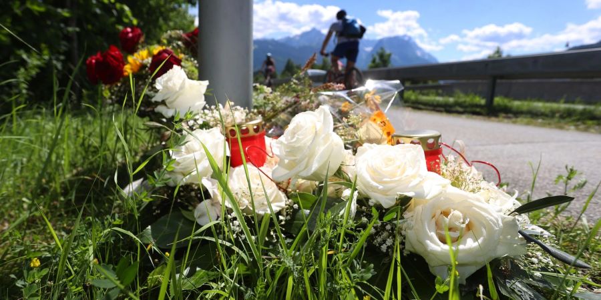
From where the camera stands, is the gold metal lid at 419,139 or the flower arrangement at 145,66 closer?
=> The gold metal lid is closer.
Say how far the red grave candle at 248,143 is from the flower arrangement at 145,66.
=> roughly 481 millimetres
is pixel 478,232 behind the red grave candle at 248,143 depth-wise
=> No
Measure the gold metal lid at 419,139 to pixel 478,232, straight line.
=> Around 165 millimetres.
